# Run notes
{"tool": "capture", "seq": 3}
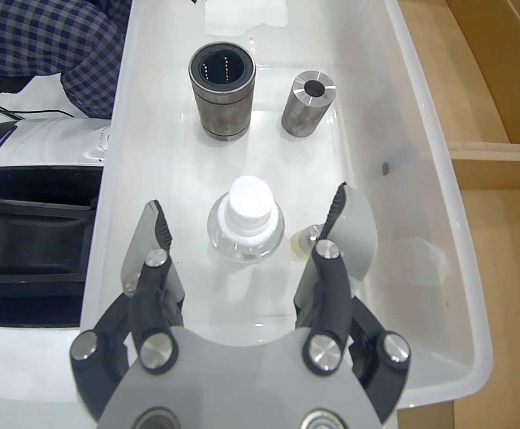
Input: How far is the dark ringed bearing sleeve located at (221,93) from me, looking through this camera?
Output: about 15.6 cm
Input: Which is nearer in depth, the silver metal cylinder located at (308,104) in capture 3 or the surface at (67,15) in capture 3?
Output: the silver metal cylinder located at (308,104) in capture 3
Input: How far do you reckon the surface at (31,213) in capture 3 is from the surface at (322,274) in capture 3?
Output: about 64.5 cm
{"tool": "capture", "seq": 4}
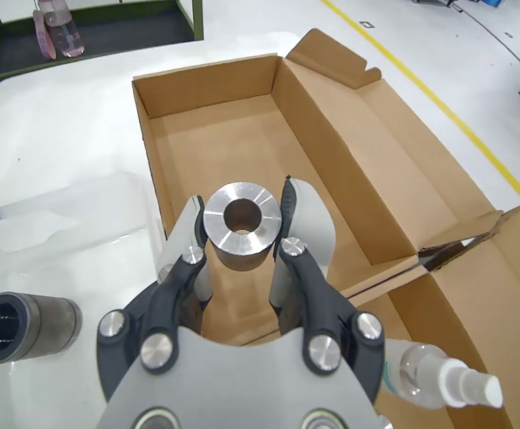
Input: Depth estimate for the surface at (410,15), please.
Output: about 214.2 cm
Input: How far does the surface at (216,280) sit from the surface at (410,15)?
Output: about 333.7 cm
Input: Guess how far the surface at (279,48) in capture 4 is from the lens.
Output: about 43.1 cm
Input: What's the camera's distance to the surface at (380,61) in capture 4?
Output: about 159.2 cm
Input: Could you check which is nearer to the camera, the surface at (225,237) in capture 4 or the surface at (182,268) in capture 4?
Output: the surface at (182,268) in capture 4
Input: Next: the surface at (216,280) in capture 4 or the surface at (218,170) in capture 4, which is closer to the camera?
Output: the surface at (216,280) in capture 4
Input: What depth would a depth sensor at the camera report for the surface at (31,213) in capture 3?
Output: about 45.2 cm
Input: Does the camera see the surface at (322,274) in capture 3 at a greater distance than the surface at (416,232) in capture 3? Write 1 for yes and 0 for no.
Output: 0
